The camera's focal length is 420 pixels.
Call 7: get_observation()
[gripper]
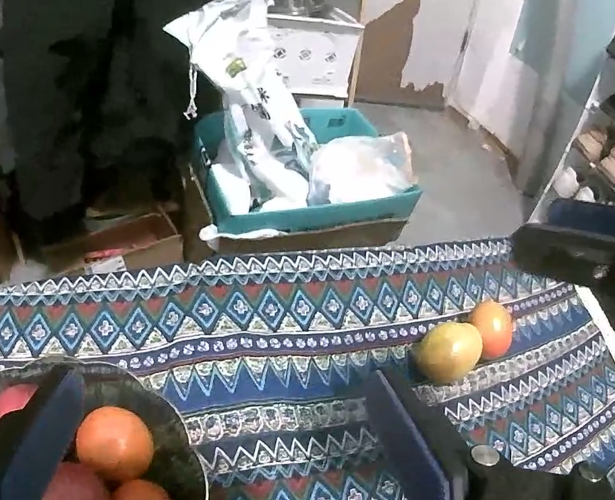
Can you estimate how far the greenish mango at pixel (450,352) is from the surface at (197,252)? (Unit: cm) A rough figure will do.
roughly 50 cm
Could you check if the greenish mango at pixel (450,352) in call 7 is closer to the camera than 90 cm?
yep
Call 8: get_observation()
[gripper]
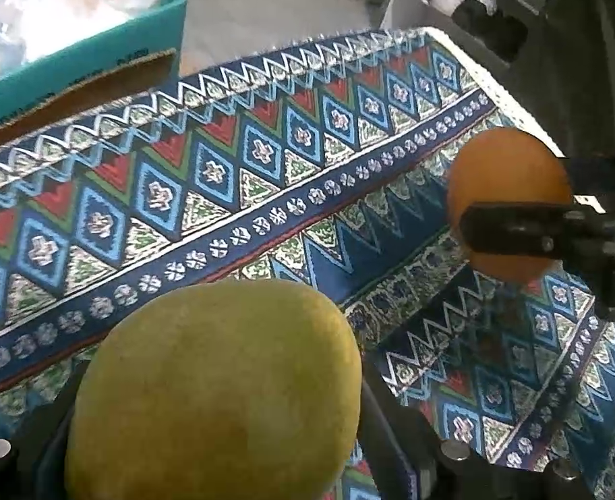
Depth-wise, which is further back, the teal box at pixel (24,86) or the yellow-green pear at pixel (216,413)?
the teal box
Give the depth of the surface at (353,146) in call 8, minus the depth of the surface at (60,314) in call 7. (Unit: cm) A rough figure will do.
-8 cm
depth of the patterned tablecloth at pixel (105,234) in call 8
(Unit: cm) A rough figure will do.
roughly 20 cm
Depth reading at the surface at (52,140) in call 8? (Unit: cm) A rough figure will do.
roughly 19 cm
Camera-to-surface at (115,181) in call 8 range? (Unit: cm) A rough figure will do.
roughly 20 cm
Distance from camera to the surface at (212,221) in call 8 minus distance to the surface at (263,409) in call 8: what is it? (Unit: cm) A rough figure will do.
roughly 15 cm
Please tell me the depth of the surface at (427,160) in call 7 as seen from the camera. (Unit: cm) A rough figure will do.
roughly 152 cm
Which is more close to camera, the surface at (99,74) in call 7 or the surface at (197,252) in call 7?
the surface at (99,74) in call 7
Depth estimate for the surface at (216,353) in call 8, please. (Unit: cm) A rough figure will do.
roughly 8 cm
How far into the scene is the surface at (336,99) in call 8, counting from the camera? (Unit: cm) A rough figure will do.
roughly 29 cm
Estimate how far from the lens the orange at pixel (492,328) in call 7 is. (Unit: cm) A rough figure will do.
roughly 43 cm
